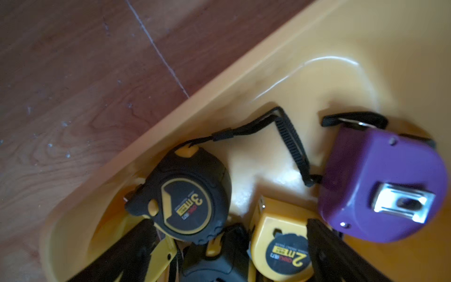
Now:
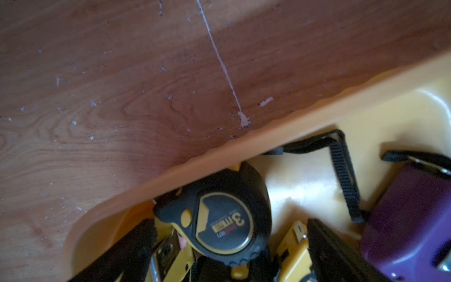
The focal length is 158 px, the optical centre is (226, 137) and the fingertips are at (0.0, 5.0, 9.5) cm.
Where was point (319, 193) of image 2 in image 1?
[276, 167]
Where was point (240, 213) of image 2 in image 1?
[197, 193]
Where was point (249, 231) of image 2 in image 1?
[208, 208]
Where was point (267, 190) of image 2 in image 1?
[230, 173]
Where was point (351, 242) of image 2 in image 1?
[313, 207]
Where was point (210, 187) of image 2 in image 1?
[167, 176]
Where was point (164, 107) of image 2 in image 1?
[127, 116]
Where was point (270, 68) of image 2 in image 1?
[210, 63]
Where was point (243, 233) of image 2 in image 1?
[203, 211]
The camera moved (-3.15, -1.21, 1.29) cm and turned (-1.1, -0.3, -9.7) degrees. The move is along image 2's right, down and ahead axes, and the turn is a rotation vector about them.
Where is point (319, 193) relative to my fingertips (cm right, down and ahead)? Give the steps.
Match in image 1: (276, 167)
Lens distortion: small
Corrected for the turn = (276, 167) rotated by (1.1, 0.3, 9.7) degrees = (271, 172)
Disparity in x = 271 - 319 = -48 px
Pixels from centre = 271 - 226 = 45 px
Depth = (focal length × move right - pixels from centre × move ahead) / disparity = (158 × (-3.15) - 45 × 1.29) / (-48) = (-497.7 - 58.05) / (-48) = -555.75 / (-48) = 11.6 cm
Right of the camera ≈ 6.8 cm
Down from the camera ≈ 3.8 cm
From the fingertips = (right, down, depth) - fingertips = (6.8, 3.8, 11.6) - (0.0, 5.0, 9.5) = (6.8, -1.2, 2.1) cm
Is that point where the fingertips would close? no
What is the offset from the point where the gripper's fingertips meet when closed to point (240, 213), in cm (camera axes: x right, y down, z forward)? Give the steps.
Match in image 1: (197, 193)
Lens distortion: small
Corrected for the turn = (197, 193) rotated by (1.1, 0.3, 9.7) degrees = (189, 184)
Disparity in x = 189 - 240 = -51 px
Pixels from centre = 189 - 226 = -37 px
Depth = (focal length × move right - pixels from centre × move ahead) / disparity = (158 × (-3.15) - (-37) × 1.29) / (-51) = (-497.7 - (-47.73)) / (-51) = -449.97 / (-51) = 8.8 cm
Right of the camera ≈ 0.8 cm
Down from the camera ≈ 4.0 cm
From the fingertips = (right, down, depth) - fingertips = (0.8, 4.0, 8.8) - (0.0, 5.0, 9.5) = (0.8, -1.0, -0.7) cm
Is that point where the fingertips would close? maybe
